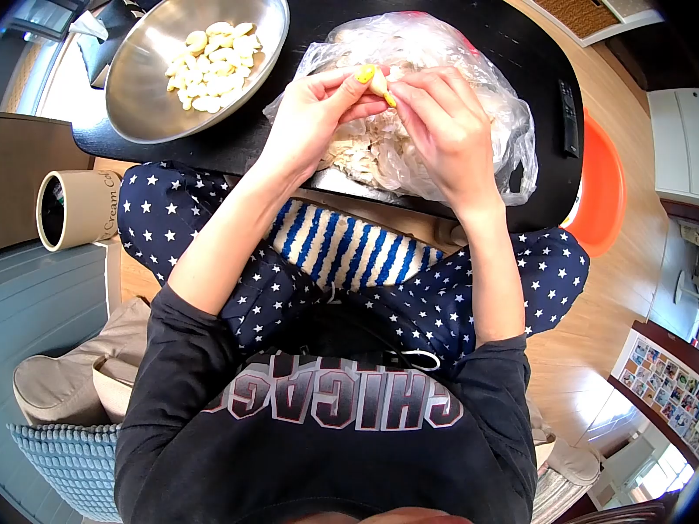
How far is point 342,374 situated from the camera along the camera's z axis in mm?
241

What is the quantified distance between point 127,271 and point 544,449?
1513mm

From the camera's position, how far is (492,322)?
0.274 metres

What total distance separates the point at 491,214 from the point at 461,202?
0.106 ft

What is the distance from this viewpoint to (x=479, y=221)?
21.0 cm

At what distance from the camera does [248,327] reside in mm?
356

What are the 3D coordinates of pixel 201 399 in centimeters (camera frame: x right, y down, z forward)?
(-14.1, 13.1, 20.4)

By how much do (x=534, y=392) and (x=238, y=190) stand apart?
1.404 m

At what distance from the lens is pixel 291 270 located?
0.419m

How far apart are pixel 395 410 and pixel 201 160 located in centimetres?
37.5

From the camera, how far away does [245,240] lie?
0.235 metres

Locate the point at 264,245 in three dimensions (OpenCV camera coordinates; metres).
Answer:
(-0.130, -0.026, 0.399)

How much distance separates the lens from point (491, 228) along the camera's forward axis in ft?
0.698

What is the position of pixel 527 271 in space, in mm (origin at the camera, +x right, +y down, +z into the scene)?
(248, 11, 315)

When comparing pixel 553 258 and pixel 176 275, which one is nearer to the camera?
pixel 176 275

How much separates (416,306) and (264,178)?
336 millimetres

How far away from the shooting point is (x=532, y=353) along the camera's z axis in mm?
890

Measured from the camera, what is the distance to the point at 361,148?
0.294 metres

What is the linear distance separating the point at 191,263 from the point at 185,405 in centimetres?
13.9
